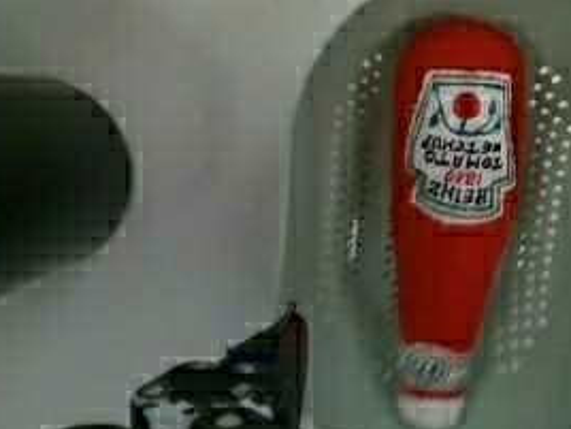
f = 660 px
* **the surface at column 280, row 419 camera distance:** 11.1 centimeters
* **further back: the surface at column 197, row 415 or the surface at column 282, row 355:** the surface at column 282, row 355
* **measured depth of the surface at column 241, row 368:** 12.3 centimeters
